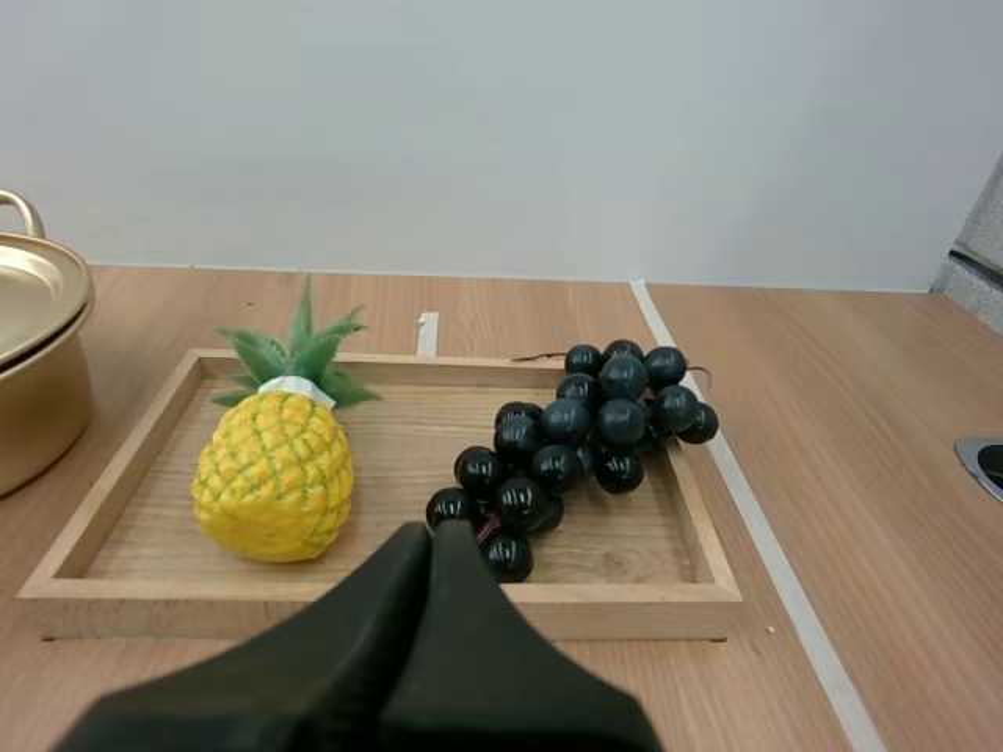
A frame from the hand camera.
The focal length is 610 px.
width check, one of the grapes vs 50 mm: is it wider
True or false? False.
Which is the far one, the grapes or the pineapple? The grapes.
Give me the range from the camera to the tray. Around 219 mm.
Please determine how far apart the pineapple at [278, 472] and the tray at [298, 592] are. Around 45 mm.
